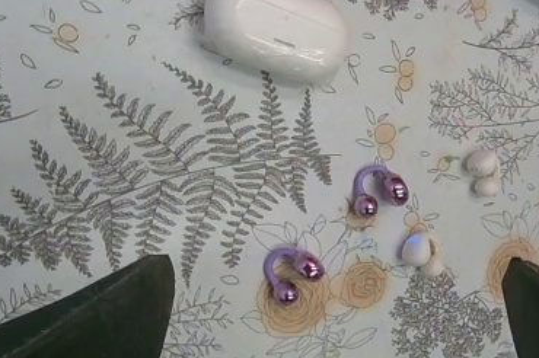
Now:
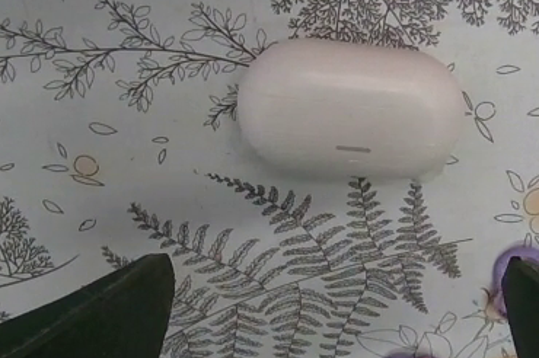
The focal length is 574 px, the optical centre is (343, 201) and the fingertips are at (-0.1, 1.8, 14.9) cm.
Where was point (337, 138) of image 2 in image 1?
[276, 33]
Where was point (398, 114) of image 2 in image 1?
[313, 28]
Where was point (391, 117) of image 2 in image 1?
[309, 28]
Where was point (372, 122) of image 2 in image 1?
[298, 29]
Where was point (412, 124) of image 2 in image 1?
[321, 37]
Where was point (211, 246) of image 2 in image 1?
[153, 124]
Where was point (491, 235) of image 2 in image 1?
[353, 154]
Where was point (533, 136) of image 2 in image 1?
[382, 85]
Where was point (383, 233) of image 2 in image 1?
[282, 138]
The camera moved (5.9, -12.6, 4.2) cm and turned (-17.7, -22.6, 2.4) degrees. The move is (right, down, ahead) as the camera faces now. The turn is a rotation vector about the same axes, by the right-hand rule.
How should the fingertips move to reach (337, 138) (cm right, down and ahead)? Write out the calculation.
Match in image 1: (276, 33)
Lens distortion: small
Without the rotation = (276, 33) rotated by (17.7, 22.6, -2.4) degrees = (504, -200)
Parallax in y = -200 - 138 = -338 px
Pixels from centre = -200 - 201 = -401 px
Depth = (focal length * move down - pixels from centre * move ahead) / parallax = (574 * (-12.6) - (-401) * 4.2) / (-338) = (-7232.4 - (-1684.2)) / (-338) = -5548.2 / (-338) = 16.4 cm
Right of the camera = (x - centre x) * depth / focal length = (337 - 343) * 16.4 / 574 = -0.2 cm
Down from the camera = (y - centre y) * depth / focal length = (138 - 201) * 16.4 / 574 = -1.8 cm
From the fingertips = (right, down, depth) - fingertips = (-0.2, -1.8, 16.4) - (-0.1, 1.8, 14.9) = (-0.1, -3.6, 1.5) cm
Between the fingers? no
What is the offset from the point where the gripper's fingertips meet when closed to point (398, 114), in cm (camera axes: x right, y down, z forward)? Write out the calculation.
Match in image 1: (313, 28)
Lens distortion: small
Without the rotation = (313, 28) rotated by (17.7, 22.6, -2.4) degrees = (551, -218)
Parallax in y = -218 - 114 = -332 px
Pixels from centre = -218 - 201 = -419 px
Depth = (focal length * move down - pixels from centre * move ahead) / parallax = (574 * (-12.6) - (-419) * 4.2) / (-332) = (-7232.4 - (-1759.8)) / (-332) = -5472.6 / (-332) = 16.5 cm
Right of the camera = (x - centre x) * depth / focal length = (398 - 343) * 16.5 / 574 = 1.6 cm
Down from the camera = (y - centre y) * depth / focal length = (114 - 201) * 16.5 / 574 = -2.5 cm
From the fingertips = (right, down, depth) - fingertips = (1.6, -2.5, 16.5) - (-0.1, 1.8, 14.9) = (1.7, -4.3, 1.6) cm
Between the fingers? no
